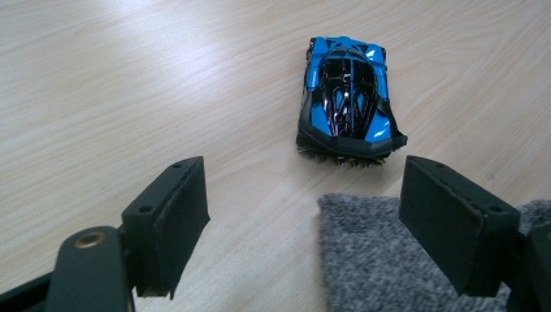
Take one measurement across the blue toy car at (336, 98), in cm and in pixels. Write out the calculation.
Real size ≈ 6.2 cm
Opposite edges: (303, 95), (389, 105)
Size in pixels = √((389 - 303)² + (105 - 95)²) = 87 px
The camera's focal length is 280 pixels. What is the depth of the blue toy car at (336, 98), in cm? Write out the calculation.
Distance from the camera = focal length × real size / size in pixels = 280 × 6.2 / 87 = 20.0 cm
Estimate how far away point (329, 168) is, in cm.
19.8
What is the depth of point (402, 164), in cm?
20.4
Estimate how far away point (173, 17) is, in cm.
29.8
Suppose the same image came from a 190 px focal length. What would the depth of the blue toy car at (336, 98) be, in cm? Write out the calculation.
Distance from the camera = focal length × real size / size in pixels = 190 × 6.2 / 87 = 13.5 cm
